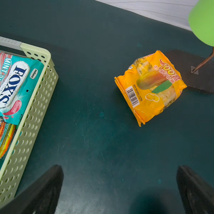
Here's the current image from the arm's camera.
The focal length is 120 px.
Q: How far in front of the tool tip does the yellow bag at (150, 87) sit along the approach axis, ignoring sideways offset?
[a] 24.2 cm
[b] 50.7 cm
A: [a]
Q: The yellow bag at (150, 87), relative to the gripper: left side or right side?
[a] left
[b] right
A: [b]
